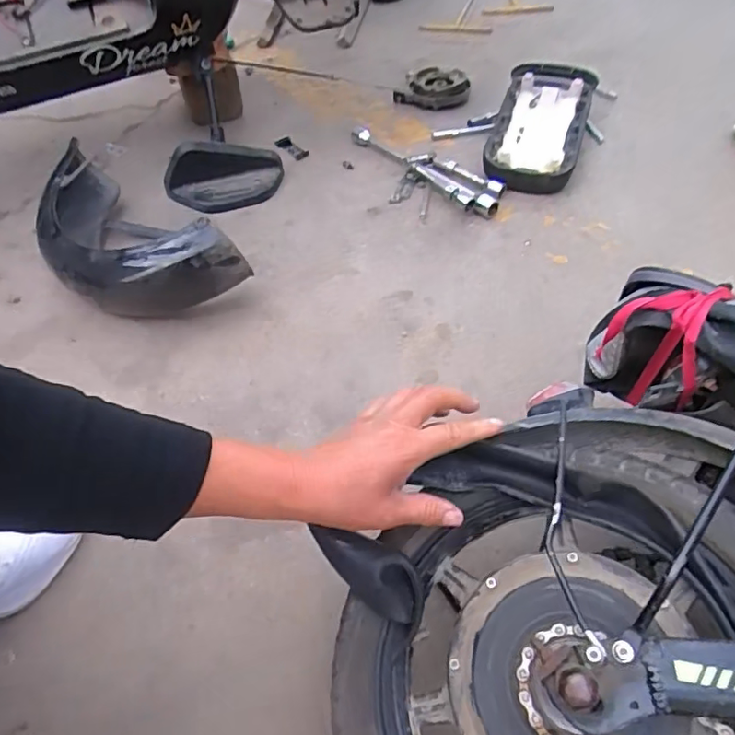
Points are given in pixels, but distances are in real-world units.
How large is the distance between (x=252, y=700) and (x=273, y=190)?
77.7 centimetres

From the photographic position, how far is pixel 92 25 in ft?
2.753

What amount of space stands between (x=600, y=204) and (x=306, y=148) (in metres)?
0.539

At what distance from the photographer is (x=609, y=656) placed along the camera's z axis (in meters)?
0.330

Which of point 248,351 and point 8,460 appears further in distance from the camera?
point 248,351

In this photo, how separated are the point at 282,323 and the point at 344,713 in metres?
0.490

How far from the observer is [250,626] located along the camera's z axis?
533mm

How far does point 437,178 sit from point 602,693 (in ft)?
2.655

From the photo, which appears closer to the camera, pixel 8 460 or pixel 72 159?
pixel 8 460

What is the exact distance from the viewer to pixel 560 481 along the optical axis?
1.308 feet

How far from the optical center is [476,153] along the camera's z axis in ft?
3.444

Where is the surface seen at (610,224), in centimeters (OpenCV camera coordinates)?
(37.8, -22.3, 87.3)

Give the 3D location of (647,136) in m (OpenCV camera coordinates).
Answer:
(0.519, -0.427, 1.038)

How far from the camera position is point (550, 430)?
0.457 meters

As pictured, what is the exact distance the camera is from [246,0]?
1193 millimetres

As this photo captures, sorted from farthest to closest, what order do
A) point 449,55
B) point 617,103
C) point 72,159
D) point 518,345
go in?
point 449,55 → point 617,103 → point 72,159 → point 518,345

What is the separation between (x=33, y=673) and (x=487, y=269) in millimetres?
721

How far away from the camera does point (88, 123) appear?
115.9 cm

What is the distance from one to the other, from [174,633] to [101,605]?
83mm

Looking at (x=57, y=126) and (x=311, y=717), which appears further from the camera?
(x=57, y=126)

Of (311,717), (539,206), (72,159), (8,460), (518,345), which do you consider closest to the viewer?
(8,460)

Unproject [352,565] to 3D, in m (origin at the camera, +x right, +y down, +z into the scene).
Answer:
(-0.011, 0.145, 0.410)

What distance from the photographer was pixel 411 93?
1.145 meters
